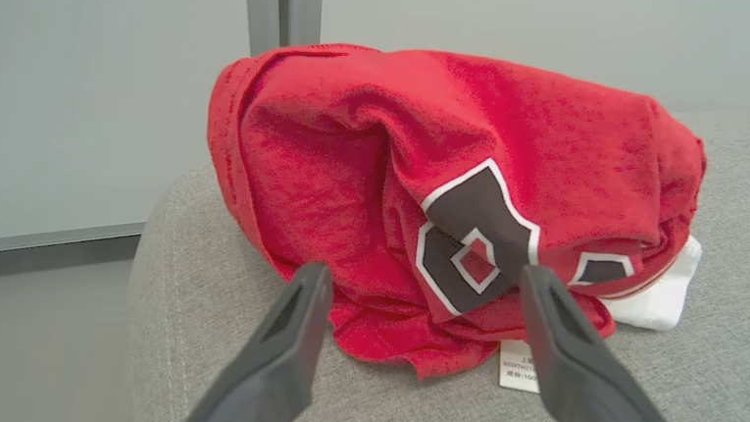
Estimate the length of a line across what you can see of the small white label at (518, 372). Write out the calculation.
Real size: about 2.1 cm
Edges: (518, 341), (518, 391)
Size in the image = 391 - 341 = 50 px
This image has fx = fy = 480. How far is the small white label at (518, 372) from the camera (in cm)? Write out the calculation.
Distance from the camera = focal length * real size / size in the image = 480 * 2.1 / 50 = 20.2 cm
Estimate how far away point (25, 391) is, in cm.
47.5
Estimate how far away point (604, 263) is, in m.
0.17
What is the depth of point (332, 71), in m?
0.16
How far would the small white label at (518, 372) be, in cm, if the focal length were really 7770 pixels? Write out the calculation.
Distance from the camera = focal length * real size / size in the image = 7770 * 2.1 / 50 = 326.3 cm
